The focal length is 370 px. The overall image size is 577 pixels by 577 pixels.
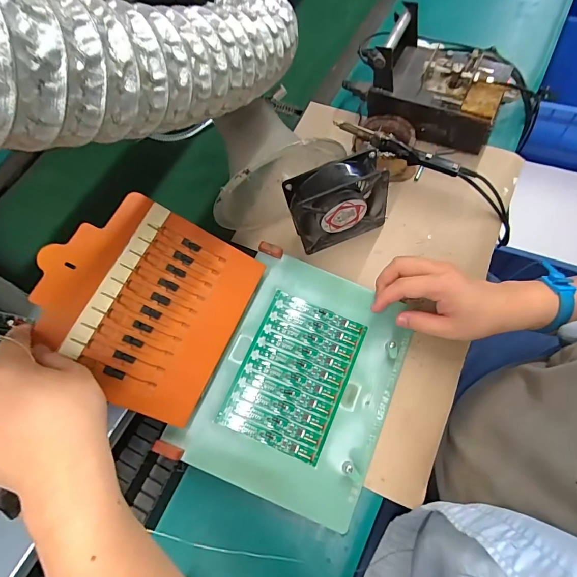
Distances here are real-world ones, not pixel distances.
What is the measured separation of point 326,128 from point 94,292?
439 mm

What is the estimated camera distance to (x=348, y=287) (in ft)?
1.50

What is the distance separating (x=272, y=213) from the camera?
1.732 feet

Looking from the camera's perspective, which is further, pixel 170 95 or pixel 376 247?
pixel 376 247

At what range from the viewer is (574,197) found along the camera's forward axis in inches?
39.84

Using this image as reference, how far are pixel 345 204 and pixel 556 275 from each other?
256 millimetres

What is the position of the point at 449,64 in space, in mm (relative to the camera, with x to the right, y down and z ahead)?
(226, -315, 485)

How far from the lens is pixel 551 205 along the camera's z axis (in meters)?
1.04

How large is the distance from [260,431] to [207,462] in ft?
0.20

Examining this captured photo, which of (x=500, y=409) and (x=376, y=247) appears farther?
(x=376, y=247)

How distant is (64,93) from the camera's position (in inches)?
7.50

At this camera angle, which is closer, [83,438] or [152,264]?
[83,438]

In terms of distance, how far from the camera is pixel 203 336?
0.42 meters

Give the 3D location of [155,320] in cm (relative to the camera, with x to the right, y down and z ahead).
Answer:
(-13.6, 3.3, 40.1)

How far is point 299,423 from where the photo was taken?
1.355ft

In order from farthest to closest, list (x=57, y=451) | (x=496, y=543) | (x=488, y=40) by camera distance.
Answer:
(x=488, y=40), (x=57, y=451), (x=496, y=543)

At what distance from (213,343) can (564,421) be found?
33.7 cm

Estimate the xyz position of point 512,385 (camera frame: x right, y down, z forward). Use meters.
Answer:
(0.240, 0.104, 0.369)

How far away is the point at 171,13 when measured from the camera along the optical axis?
25.8 cm

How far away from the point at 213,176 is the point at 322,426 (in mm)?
400

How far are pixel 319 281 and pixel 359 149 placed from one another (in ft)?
0.73

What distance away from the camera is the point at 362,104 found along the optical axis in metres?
0.56

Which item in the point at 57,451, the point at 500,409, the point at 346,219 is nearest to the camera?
the point at 57,451
